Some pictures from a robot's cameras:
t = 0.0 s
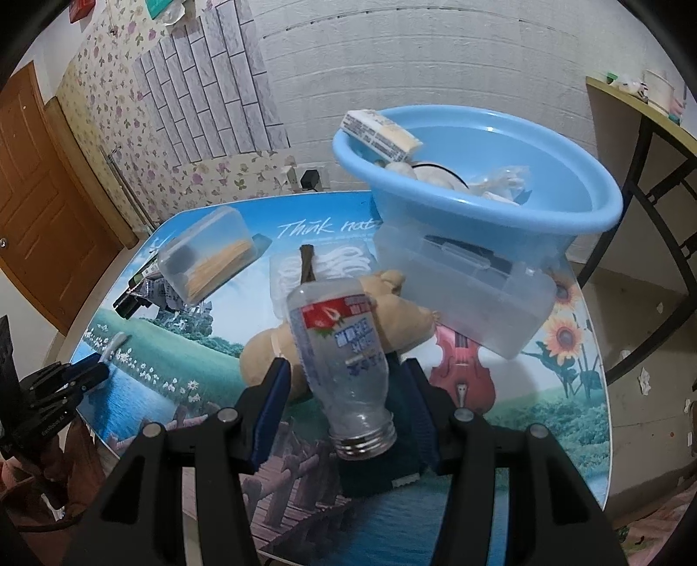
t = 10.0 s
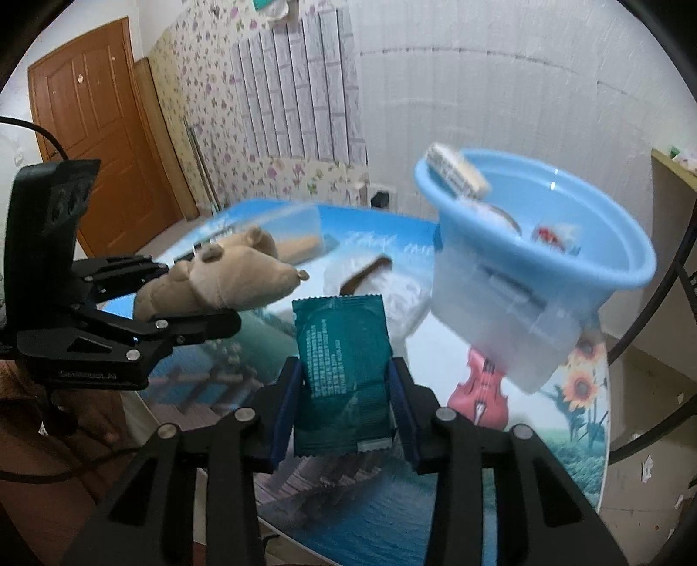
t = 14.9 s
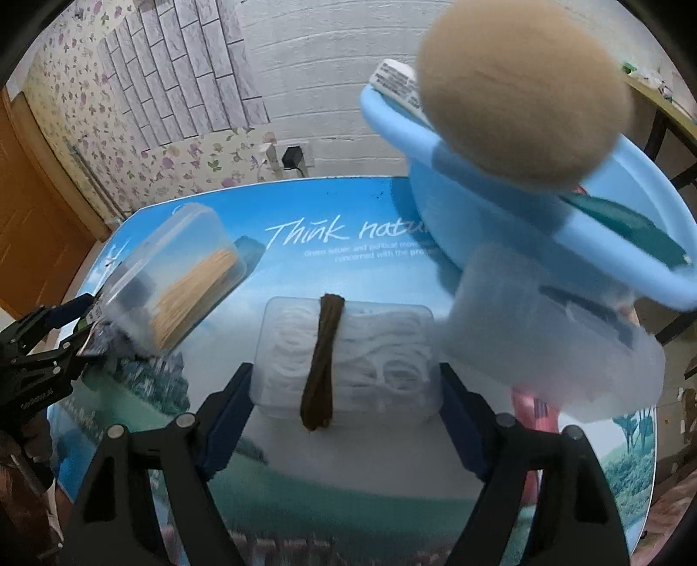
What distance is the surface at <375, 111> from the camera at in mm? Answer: 93
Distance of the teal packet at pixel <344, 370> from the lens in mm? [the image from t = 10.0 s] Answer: 115
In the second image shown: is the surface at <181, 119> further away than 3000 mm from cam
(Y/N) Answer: N
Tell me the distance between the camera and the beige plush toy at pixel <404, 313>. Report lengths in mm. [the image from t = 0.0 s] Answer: 148
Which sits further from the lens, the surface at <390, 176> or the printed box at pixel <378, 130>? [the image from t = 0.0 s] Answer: printed box at pixel <378, 130>
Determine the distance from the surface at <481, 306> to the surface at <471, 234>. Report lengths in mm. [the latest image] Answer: 37
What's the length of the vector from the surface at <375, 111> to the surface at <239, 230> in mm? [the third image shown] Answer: 158
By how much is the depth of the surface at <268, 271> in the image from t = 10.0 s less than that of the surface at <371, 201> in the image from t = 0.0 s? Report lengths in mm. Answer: 154
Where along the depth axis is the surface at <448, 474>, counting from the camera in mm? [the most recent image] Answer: 97
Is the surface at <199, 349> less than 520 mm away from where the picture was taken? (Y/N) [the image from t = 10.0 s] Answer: Y
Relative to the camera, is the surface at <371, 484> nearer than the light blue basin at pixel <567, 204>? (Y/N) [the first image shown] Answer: Y
